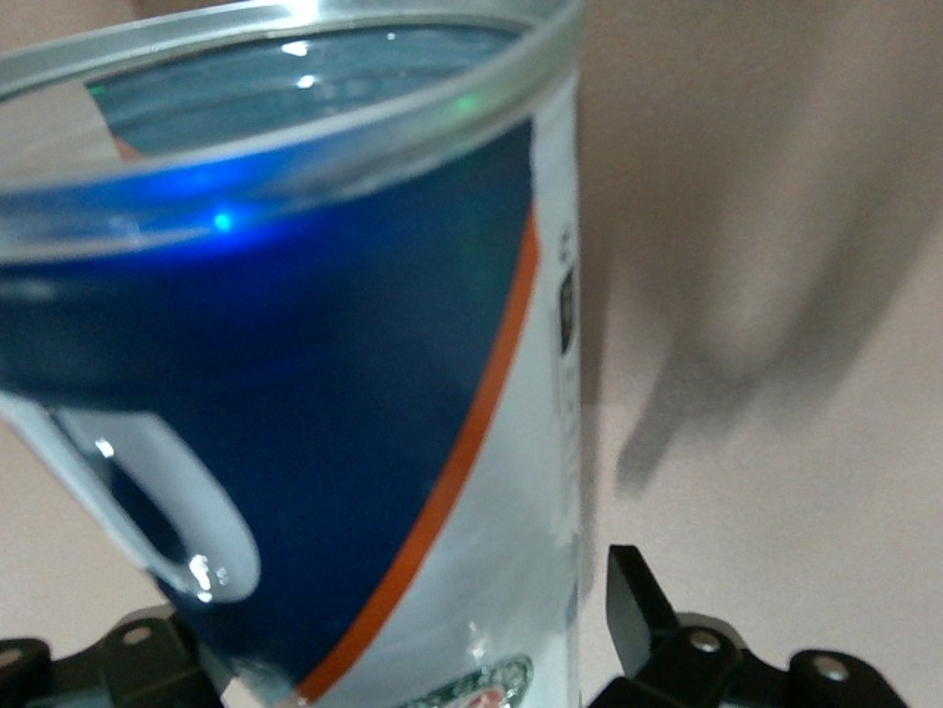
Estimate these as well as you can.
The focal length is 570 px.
**Which horizontal direction in the frame should the gripper slide to get away from the close-up can @ <339, 443>? Return JSON.**
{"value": "right"}

**Is the ball can @ <369, 384> situated within 5.5 centimeters of the tips of the gripper's fingers, straight-line? Return JSON.**
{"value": false}

**Considering only vertical motion in the image, which direction moves the gripper toward the close-up can @ <339, 443>? Return JSON.**
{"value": "up"}

